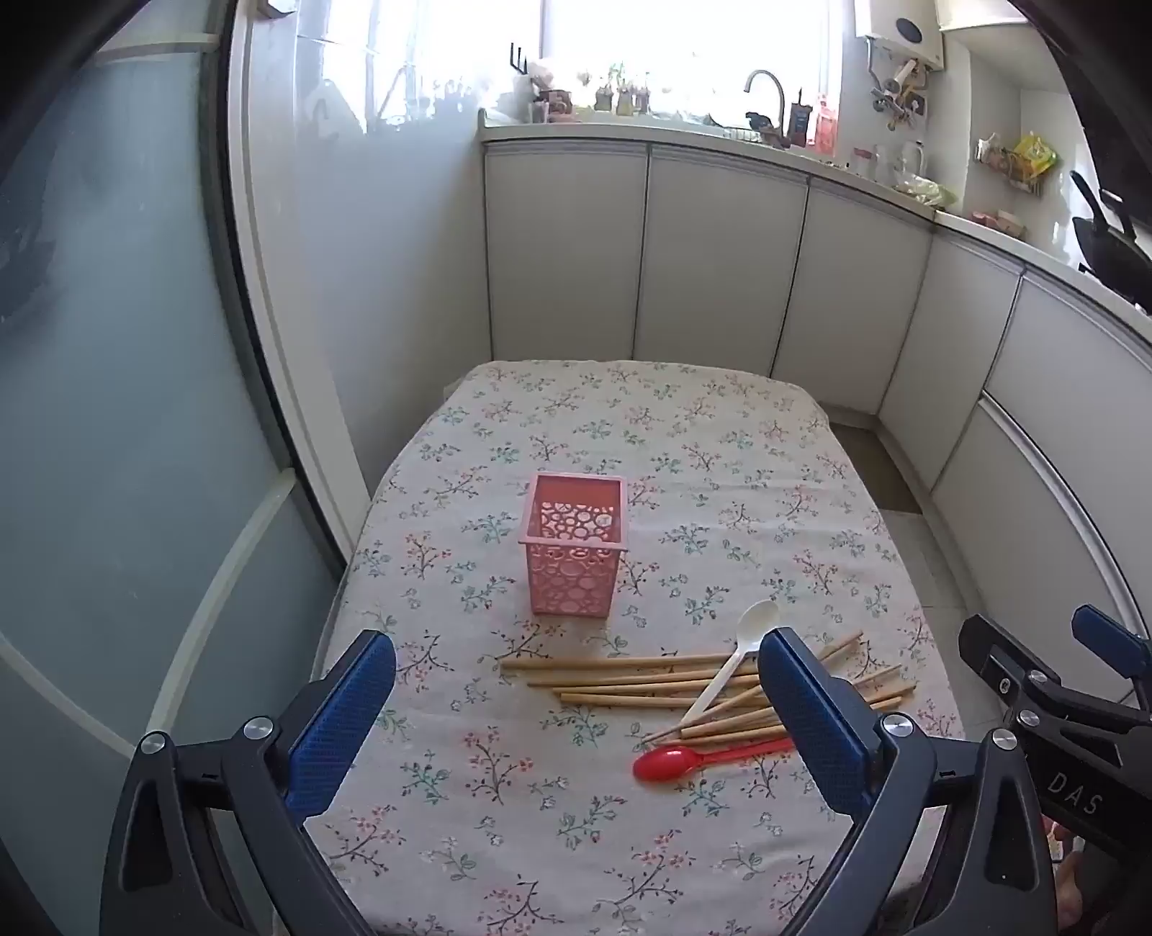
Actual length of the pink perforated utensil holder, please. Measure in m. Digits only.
0.122
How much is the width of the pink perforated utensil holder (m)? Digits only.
0.075
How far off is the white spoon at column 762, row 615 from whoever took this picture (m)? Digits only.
0.378
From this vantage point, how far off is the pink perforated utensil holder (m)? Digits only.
0.339
